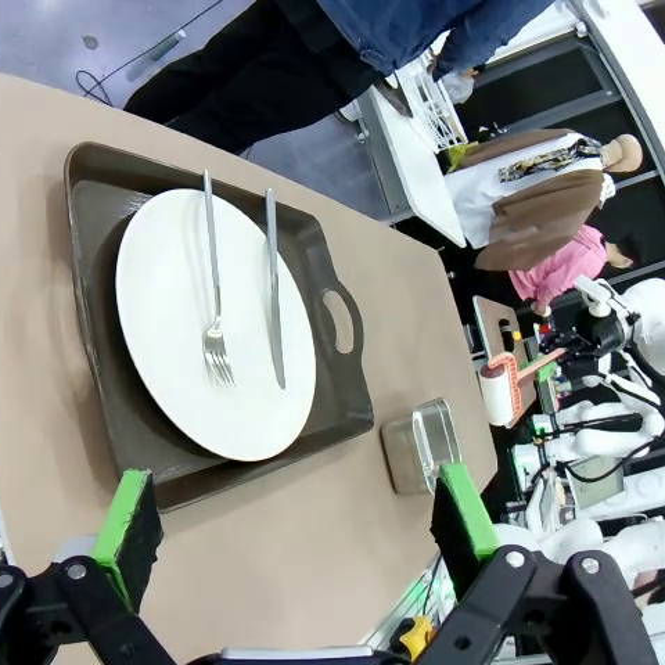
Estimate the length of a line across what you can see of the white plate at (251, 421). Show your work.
Actual size ~ 24.9 cm
Edge pixels: (152, 199), (278, 451)
Apparent size = sqrt((278 - 152)**2 + (451 - 199)**2) = 282 px
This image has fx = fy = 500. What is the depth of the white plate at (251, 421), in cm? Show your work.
Distance from the camera = focal length * actual size / apparent size = 500 * 24.9 / 282 = 44.1 cm
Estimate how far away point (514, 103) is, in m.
3.85
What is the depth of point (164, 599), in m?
0.33
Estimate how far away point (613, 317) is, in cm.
71.7
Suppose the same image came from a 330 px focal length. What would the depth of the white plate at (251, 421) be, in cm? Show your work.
Distance from the camera = focal length * actual size / apparent size = 330 * 24.9 / 282 = 29.1 cm
